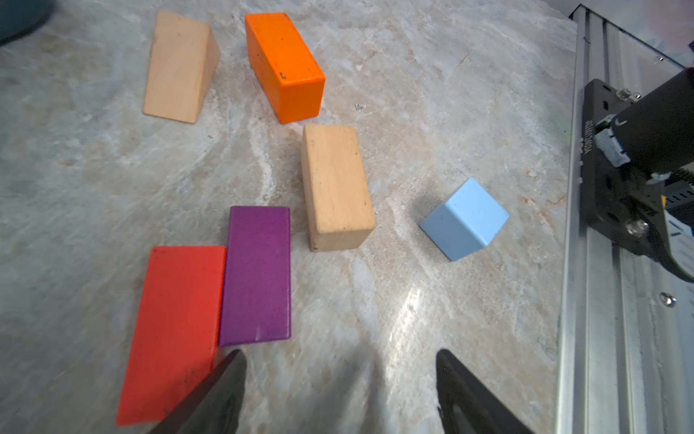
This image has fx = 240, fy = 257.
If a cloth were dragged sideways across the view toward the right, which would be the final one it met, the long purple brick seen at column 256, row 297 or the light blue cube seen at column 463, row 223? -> the light blue cube
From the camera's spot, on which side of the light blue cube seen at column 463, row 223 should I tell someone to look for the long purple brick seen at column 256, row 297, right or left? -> left
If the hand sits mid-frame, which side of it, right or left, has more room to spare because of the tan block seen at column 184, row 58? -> right
